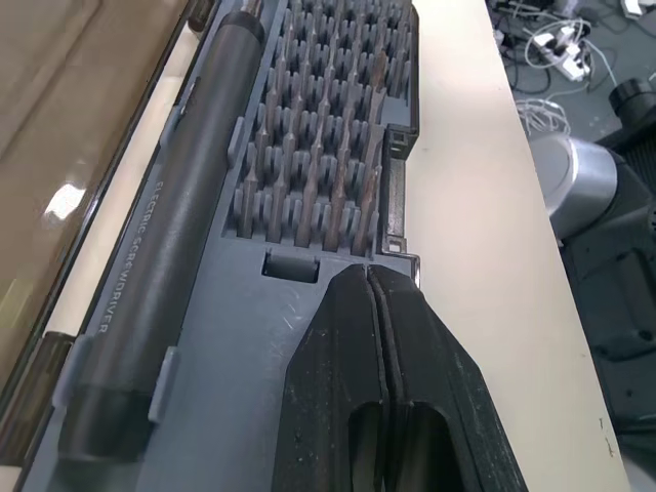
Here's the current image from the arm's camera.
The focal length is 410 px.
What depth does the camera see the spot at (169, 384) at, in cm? 8.6
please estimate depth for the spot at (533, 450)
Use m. 0.108
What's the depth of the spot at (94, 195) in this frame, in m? 0.123
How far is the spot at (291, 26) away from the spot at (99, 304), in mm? 118
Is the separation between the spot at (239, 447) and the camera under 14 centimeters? yes
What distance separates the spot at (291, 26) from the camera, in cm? 14.9
